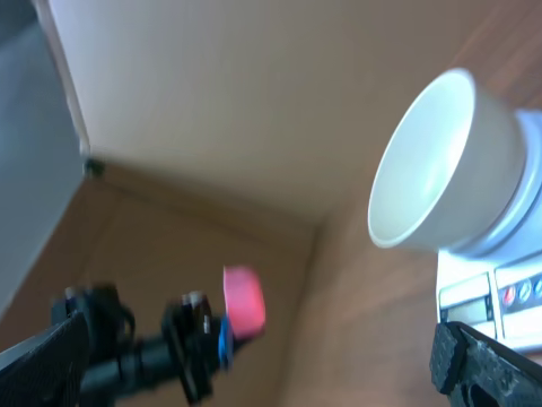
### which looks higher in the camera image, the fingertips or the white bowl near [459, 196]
The white bowl near [459, 196]

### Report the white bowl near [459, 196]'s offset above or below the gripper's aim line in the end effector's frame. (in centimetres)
down 3.4

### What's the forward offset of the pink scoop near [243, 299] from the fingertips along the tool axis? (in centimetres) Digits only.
23.0

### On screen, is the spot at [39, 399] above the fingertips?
No

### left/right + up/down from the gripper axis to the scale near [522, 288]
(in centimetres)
right 18.7, then down 9.7

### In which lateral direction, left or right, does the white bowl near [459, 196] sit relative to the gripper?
right

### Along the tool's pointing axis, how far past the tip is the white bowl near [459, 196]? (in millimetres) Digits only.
171

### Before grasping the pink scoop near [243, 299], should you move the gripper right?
No

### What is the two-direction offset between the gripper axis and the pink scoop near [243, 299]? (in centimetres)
left 2.5, then down 17.5

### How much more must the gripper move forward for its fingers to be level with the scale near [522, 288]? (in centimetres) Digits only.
14.5

